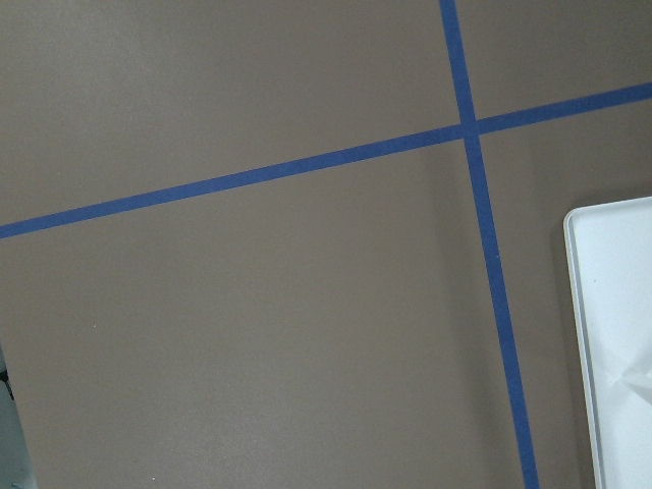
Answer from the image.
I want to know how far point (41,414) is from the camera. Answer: about 15.5 in
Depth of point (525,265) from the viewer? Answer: about 12.8 in
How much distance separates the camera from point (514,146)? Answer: about 12.5 in
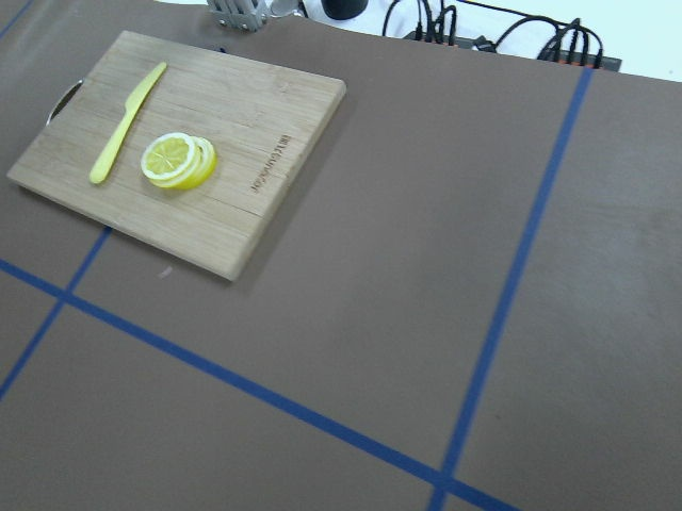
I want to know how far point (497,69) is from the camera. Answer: about 19.7 in
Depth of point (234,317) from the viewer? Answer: about 17.1 in
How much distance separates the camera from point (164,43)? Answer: about 24.9 in
